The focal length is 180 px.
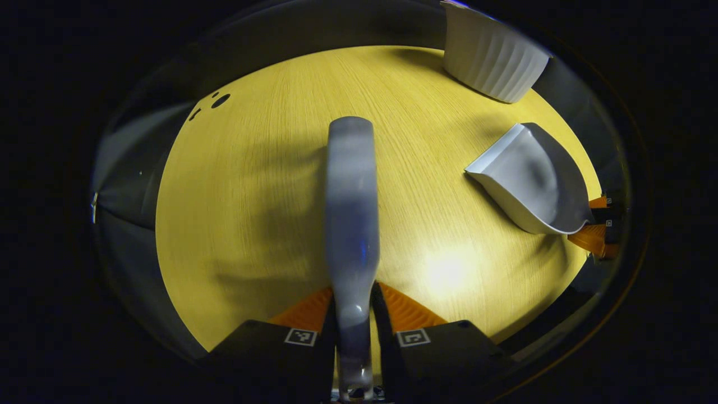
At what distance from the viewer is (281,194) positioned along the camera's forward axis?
162 millimetres

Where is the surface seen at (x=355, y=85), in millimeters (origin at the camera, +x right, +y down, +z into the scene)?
(-3, -198, 207)

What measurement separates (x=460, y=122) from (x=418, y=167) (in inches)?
4.25

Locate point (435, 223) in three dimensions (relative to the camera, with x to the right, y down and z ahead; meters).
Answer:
(0.068, 0.018, 0.148)

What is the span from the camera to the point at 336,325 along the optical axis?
9.1 cm

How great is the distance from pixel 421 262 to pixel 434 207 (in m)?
0.057

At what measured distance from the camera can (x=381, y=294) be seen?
4.47 inches

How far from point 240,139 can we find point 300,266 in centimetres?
20.0

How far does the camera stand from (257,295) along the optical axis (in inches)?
5.28

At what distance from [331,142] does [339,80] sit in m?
0.186

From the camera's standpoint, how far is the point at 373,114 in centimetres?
18.6

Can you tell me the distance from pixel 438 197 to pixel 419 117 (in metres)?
0.114

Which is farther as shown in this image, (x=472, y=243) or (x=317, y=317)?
(x=472, y=243)

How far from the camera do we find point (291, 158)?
17.3 cm

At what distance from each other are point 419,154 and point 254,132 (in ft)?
0.682

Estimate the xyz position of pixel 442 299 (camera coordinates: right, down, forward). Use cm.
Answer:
(7.6, 9.6, 12.8)

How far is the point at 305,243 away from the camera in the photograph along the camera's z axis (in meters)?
0.148

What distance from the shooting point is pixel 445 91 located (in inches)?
7.75

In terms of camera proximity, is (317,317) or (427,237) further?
(427,237)

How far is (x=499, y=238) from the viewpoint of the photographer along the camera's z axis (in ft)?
0.457

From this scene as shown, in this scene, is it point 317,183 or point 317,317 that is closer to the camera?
point 317,317
